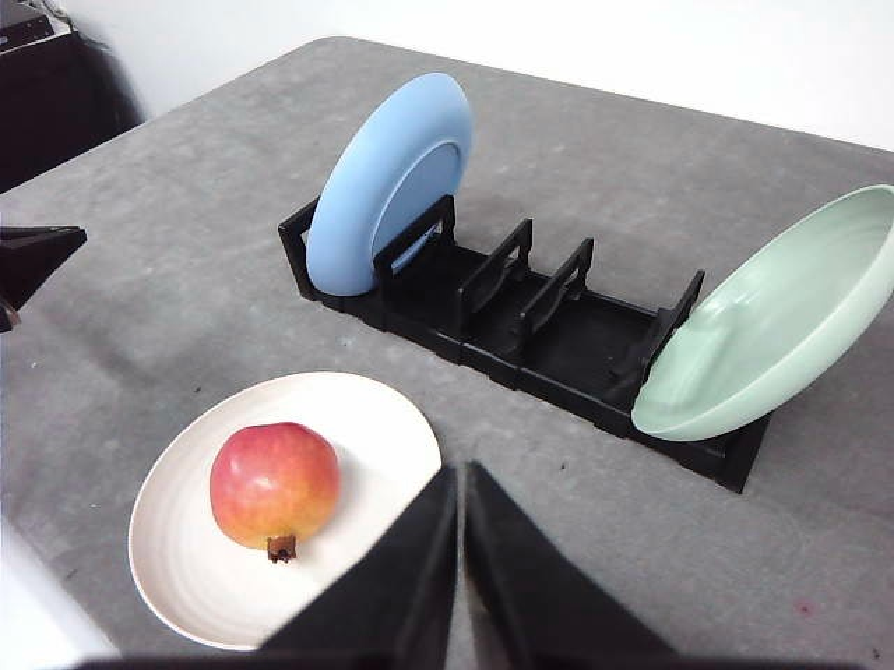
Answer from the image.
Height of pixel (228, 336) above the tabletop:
0.0 cm
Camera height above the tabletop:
37.8 cm
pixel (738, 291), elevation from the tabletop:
5.4 cm
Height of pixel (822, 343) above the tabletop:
14.8 cm
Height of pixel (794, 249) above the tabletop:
9.0 cm
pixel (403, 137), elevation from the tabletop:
16.8 cm
